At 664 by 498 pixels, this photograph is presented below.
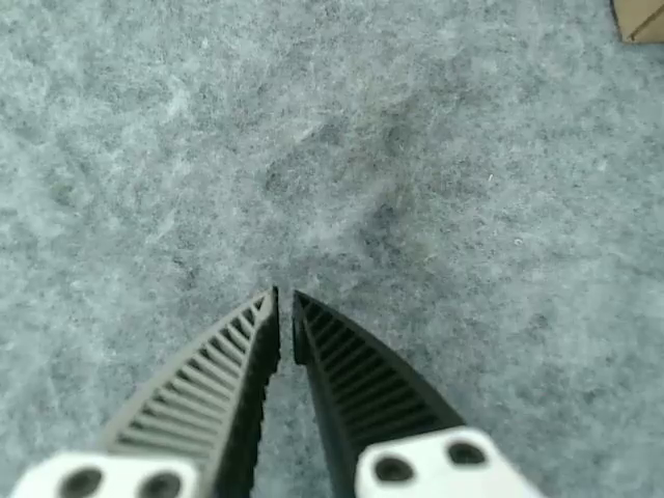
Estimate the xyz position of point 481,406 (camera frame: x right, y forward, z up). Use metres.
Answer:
(0.047, 0.147, -0.048)

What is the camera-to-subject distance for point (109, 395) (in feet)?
0.47

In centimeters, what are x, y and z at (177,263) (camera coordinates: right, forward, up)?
(-4.9, 15.1, -0.3)

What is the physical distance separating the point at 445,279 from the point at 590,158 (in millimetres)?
70

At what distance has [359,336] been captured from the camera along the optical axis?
112mm

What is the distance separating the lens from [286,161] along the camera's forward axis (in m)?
0.16

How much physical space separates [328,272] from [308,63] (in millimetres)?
76

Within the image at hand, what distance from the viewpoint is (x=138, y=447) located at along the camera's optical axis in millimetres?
82

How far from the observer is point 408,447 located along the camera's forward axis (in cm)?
7.6

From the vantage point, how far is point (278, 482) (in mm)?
140

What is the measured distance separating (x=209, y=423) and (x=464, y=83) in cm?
14.3

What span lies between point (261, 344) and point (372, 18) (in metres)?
0.13

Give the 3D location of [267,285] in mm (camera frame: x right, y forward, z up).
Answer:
(-20, 150, -11)

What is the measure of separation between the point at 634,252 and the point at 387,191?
0.09 meters

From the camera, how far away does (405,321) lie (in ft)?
0.50

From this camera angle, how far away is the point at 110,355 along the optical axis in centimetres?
14.4

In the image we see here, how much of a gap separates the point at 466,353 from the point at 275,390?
62 mm

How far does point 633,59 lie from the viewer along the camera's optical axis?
17.6 centimetres
